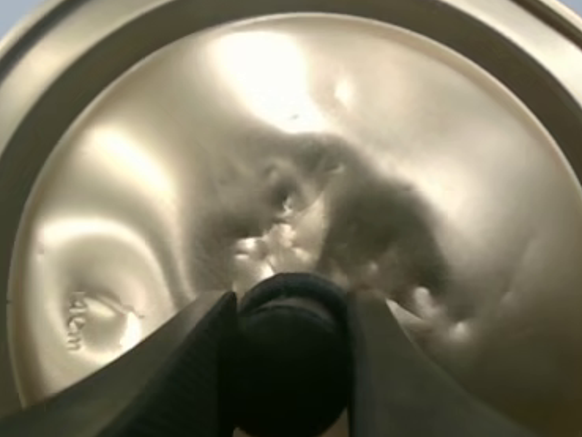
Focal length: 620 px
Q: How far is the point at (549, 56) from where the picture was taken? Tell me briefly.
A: 5.4 inches from the camera.
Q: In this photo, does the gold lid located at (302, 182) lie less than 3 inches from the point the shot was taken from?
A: no
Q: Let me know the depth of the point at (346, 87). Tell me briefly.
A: 5.9 inches from the camera.
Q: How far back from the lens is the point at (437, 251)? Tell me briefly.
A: The depth is 5.8 inches.
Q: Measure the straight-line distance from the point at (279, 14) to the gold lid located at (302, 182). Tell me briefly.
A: Straight line: 1.7 inches.
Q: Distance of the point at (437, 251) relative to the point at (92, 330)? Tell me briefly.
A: 3.5 inches
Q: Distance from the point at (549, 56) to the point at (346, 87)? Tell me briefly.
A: Just about 1.9 inches.
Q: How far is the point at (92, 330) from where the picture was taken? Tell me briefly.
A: Maybe 6.4 inches.
